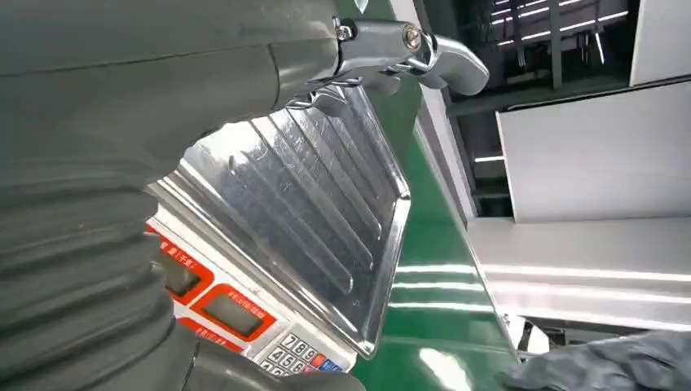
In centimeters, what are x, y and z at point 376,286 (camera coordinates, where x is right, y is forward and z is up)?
(2.5, 35.3, -9.0)

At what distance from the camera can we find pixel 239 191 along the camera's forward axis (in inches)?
8.51

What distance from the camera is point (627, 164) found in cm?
214.6

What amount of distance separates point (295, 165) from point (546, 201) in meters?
2.674

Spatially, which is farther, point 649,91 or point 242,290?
point 649,91

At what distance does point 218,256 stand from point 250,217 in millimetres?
31

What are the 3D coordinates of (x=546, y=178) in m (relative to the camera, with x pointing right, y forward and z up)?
(1.355, 2.417, 0.126)

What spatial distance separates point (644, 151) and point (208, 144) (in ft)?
8.636

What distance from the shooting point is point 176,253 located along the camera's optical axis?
0.188 metres

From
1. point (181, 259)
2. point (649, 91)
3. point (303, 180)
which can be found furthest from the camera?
point (649, 91)

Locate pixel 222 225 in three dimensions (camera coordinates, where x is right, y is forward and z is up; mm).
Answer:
(-74, 201, -16)

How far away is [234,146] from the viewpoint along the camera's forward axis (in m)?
0.215

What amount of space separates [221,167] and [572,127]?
8.112 ft

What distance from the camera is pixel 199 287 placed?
20.4 centimetres

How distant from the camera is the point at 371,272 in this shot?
35.6 cm

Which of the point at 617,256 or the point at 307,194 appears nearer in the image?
the point at 307,194

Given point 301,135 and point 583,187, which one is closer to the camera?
point 301,135

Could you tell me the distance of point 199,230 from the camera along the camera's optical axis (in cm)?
19.1

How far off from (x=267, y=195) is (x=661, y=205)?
2.828 meters

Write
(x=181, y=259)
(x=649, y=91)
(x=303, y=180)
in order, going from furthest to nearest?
(x=649, y=91), (x=303, y=180), (x=181, y=259)

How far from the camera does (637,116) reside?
6.508 ft

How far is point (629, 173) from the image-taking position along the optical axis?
2.168 metres

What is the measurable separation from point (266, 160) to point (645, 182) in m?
2.705
